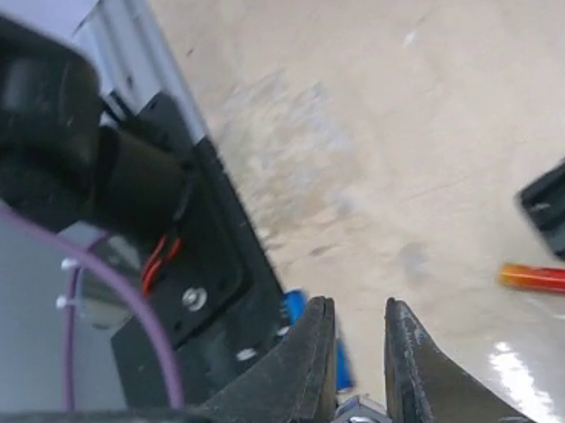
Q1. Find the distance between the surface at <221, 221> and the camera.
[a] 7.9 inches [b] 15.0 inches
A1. b

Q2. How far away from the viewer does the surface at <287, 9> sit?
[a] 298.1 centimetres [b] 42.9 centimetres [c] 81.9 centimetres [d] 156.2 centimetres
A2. b

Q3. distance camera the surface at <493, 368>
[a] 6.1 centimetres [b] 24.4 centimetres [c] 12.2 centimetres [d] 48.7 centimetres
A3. b

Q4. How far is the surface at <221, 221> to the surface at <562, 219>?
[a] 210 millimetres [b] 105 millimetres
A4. a

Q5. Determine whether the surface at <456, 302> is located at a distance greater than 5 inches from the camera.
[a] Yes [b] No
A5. a

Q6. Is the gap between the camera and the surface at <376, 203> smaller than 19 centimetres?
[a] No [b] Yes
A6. a

